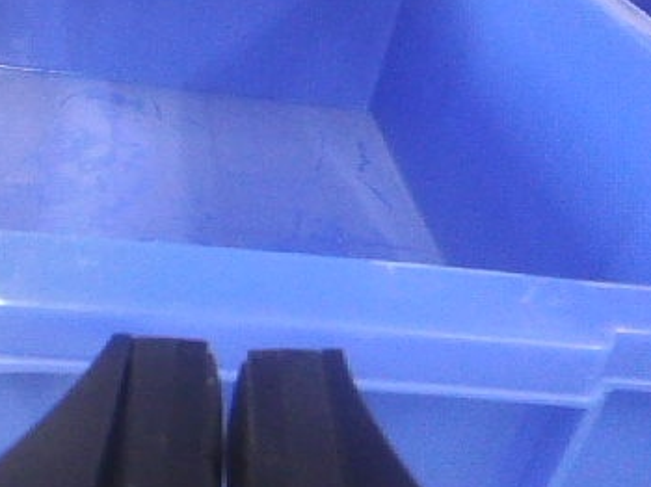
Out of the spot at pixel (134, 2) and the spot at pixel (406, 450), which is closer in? The spot at pixel (406, 450).
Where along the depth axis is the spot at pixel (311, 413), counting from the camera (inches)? About 4 inches.
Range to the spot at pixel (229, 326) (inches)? About 7 inches.
